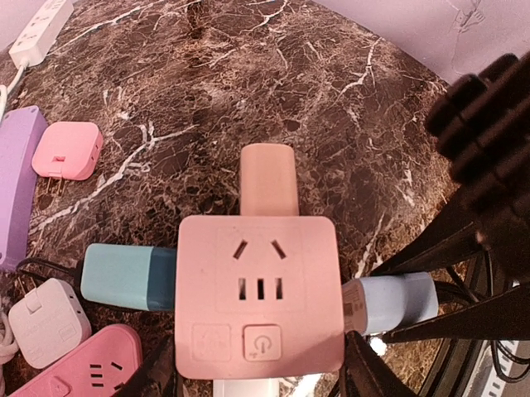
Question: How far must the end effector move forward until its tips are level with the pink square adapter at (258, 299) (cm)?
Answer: 0.7 centimetres

